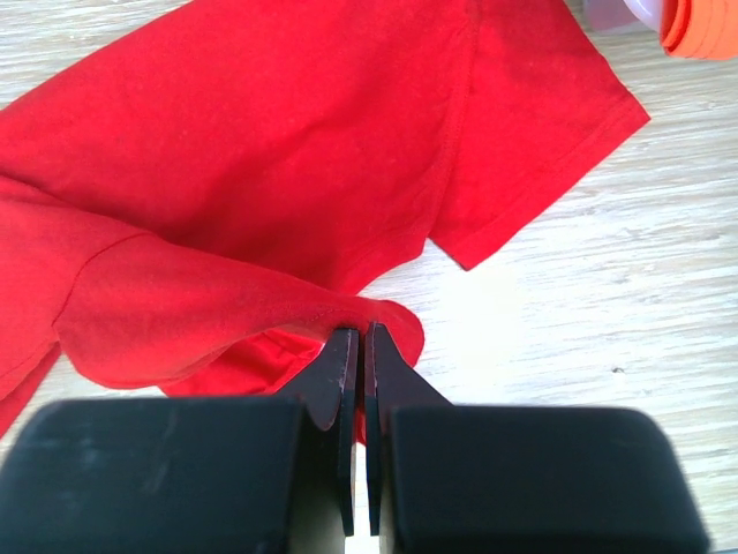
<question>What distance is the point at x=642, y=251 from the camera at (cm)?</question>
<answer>around 31.4 centimeters</answer>
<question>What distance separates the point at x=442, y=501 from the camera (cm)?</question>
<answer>around 3.0 centimeters</answer>
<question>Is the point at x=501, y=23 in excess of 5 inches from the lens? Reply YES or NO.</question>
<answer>YES</answer>
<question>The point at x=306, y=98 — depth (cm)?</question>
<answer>around 28.6 centimeters</answer>
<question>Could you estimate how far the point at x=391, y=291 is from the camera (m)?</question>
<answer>around 0.313 meters</answer>
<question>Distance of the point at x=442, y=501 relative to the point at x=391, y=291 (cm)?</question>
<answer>around 28.3 centimeters</answer>
